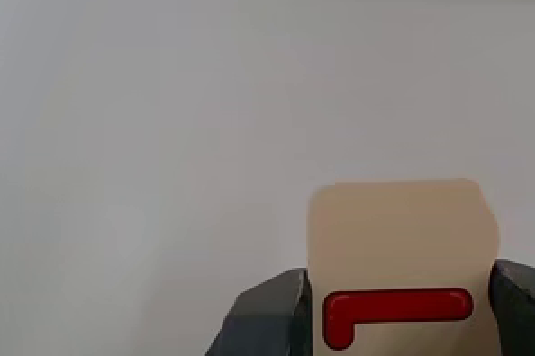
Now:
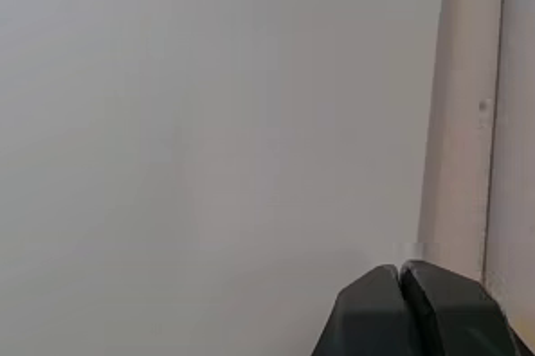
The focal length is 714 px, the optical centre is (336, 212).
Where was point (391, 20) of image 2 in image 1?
out of view
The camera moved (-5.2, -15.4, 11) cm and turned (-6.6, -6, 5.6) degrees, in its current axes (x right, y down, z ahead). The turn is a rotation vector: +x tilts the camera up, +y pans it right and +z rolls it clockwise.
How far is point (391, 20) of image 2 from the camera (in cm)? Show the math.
Match in image 1: out of view, so can't triangulate
Depth by eye ≈ 13.2 cm
